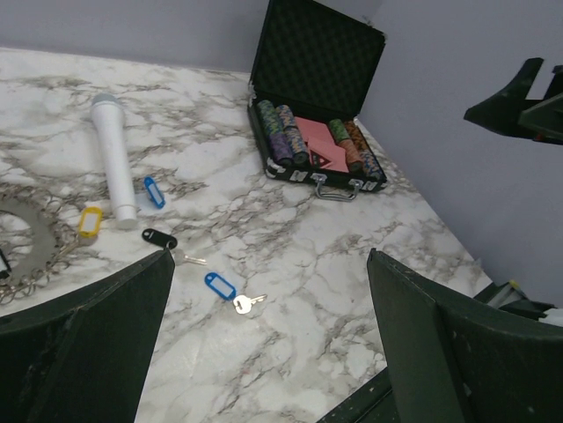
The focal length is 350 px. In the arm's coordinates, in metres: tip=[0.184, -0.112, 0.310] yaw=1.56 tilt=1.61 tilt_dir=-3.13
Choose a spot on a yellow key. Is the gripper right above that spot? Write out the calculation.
Yellow key: at (89, 220)
Going straight down, the gripper lands at: (151, 412)
Gap right in the picture ≈ -0.132 m
Gap up in the picture ≈ 0.205 m
Picture right, in the arm's axes = (cos(yaw), sin(yaw)) = (cos(1.56), sin(1.56)) = (0.011, 1.000)
Picture up, in the arm's axes = (-sin(yaw), cos(yaw)) = (-1.000, 0.011)
Move = gap right × picture right + gap up × picture up = -0.132 × (0.011, 1.000) + 0.205 × (-1.000, 0.011) = (-0.206, -0.130) m
Goal = tip + move = (0.184, -0.112) + (-0.206, -0.130) = (-0.022, -0.242) m
Distance to move = √((-0.206)² + (-0.130)²) = 0.244 m
Lined up (within 0.02 m)? 0.244 ≥ 0.02, so no
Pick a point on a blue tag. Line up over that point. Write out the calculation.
Blue tag: at (153, 192)
Going straight down, the gripper lands at: (151, 412)
Gap right in the picture ≈ -0.070 m
Gap up in the picture ≈ 0.267 m
Picture right, in the arm's axes = (cos(yaw), sin(yaw)) = (cos(1.56), sin(1.56)) = (0.011, 1.000)
Picture up, in the arm's axes = (-sin(yaw), cos(yaw)) = (-1.000, 0.011)
Move = gap right × picture right + gap up × picture up = -0.070 × (0.011, 1.000) + 0.267 × (-1.000, 0.011) = (-0.268, -0.067) m
Goal = tip + move = (0.184, -0.112) + (-0.268, -0.067) = (-0.084, -0.179) m
Distance to move = √((-0.268)² + (-0.067)²) = 0.276 m
Lined up to begin with (within 0.02 m)? 0.276 ≥ 0.02, so no
